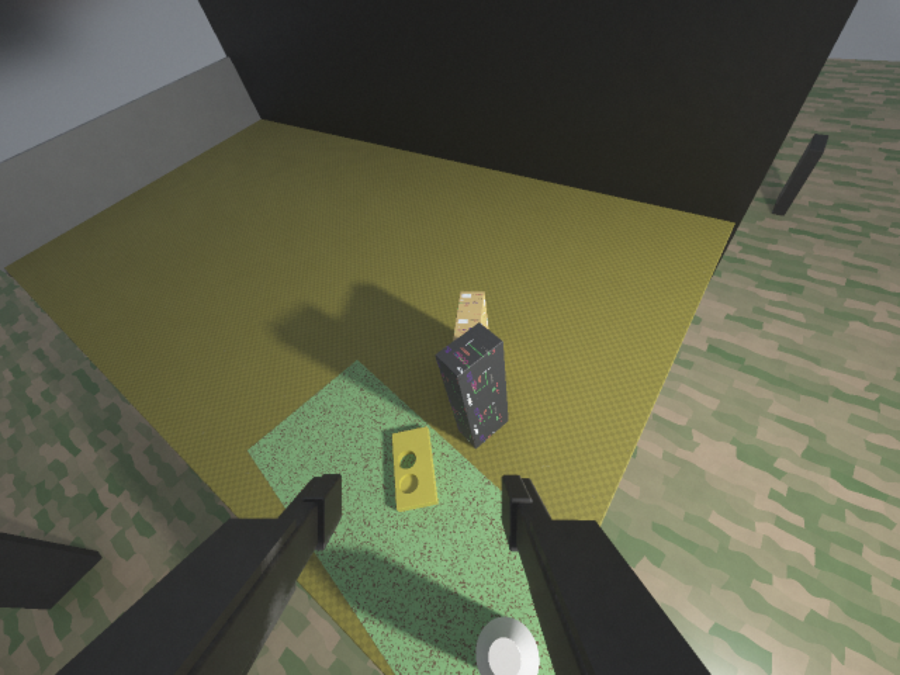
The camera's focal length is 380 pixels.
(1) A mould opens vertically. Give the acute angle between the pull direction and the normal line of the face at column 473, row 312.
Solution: 1 deg.
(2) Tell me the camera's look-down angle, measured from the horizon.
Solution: 51 deg.
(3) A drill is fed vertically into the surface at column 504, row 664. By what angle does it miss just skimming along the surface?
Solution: 90 deg.
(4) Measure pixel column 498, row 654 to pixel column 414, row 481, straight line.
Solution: 12.8 inches.
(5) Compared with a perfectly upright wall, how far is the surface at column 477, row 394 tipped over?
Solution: 0 deg.
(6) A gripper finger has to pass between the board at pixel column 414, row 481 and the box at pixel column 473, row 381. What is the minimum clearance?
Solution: 2.1 inches.
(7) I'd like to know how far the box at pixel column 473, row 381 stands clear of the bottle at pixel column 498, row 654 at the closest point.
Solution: 9.8 inches.
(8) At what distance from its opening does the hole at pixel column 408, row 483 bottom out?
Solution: 0.4 inches.
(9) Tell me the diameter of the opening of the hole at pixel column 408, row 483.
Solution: 1.3 inches.
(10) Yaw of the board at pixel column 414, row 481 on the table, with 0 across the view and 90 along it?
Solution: 81 deg.
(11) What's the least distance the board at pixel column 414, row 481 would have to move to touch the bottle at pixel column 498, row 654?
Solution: 7.1 inches.
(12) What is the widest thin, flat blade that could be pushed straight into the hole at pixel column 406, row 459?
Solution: 1.3 inches.
